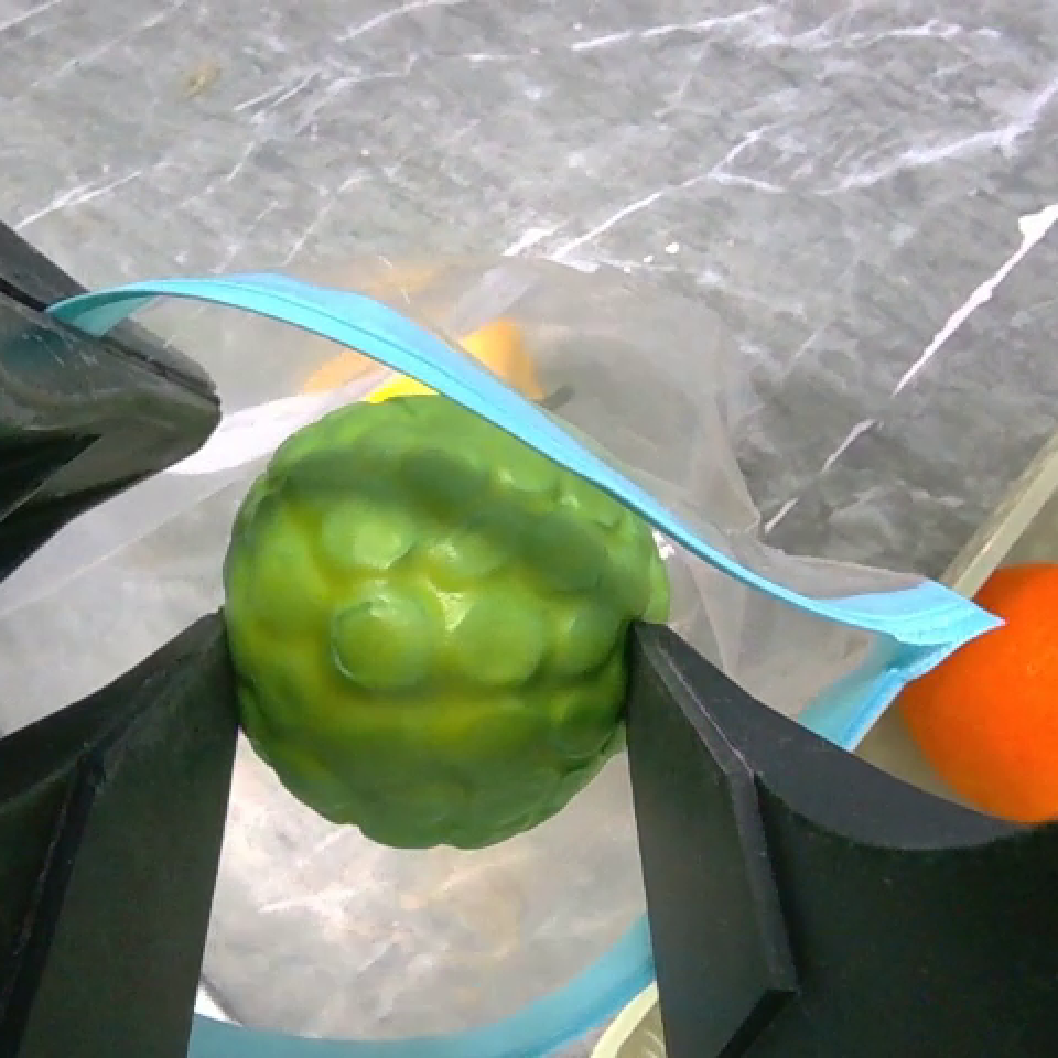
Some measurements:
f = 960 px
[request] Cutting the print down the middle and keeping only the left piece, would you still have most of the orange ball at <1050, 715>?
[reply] No
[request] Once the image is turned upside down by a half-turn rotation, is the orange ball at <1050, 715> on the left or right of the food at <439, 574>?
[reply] Left
